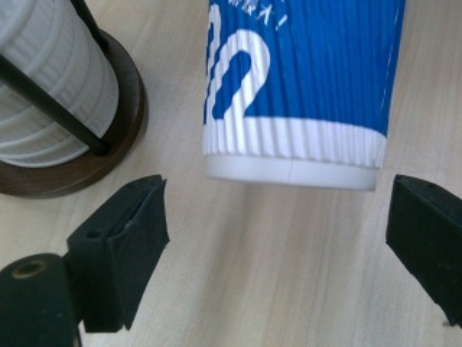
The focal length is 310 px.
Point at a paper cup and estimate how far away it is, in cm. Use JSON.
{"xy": [303, 54], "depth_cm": 7.6}
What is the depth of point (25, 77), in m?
0.097
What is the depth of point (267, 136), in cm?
7.9
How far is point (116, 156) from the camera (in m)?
0.167
